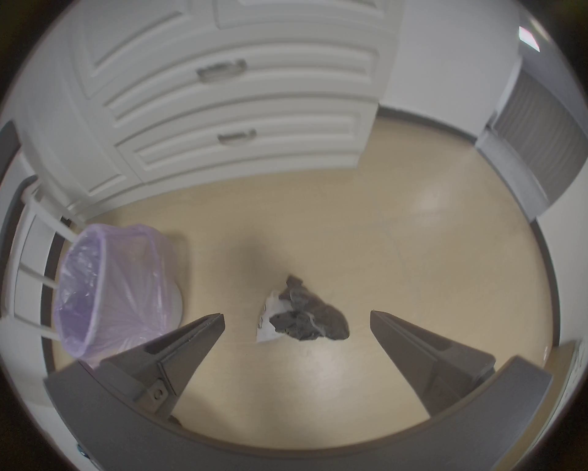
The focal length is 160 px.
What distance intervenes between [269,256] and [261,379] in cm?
28.4

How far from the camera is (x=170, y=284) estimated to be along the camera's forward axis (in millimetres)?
256

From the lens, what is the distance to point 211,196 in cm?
49.4

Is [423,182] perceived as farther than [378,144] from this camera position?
No

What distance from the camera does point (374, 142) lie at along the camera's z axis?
68.0cm

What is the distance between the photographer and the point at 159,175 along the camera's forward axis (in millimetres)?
430

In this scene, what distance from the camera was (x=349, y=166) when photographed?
54.6cm

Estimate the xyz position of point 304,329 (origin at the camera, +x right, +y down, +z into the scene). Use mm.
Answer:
(13, 117, 182)

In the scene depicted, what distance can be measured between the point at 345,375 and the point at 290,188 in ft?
1.727

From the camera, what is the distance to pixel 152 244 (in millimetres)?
239

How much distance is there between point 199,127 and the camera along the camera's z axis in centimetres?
33.5

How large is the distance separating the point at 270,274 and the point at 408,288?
14.16 inches

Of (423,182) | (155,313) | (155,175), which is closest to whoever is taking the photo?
(155,313)

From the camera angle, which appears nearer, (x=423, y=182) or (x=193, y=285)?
(x=193, y=285)

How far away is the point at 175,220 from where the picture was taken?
0.448 m

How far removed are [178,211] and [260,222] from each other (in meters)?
0.303

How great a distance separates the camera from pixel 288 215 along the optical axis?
0.454m

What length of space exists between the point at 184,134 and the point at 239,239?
1.119ft

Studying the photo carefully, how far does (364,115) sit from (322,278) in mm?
461

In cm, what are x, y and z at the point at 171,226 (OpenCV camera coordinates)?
(-39.8, -3.1, 43.7)

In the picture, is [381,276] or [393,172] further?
[393,172]

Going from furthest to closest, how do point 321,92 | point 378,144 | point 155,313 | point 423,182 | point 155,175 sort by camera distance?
point 378,144 → point 423,182 → point 155,175 → point 321,92 → point 155,313

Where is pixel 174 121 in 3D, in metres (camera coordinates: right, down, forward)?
(-0.316, -0.300, 0.298)
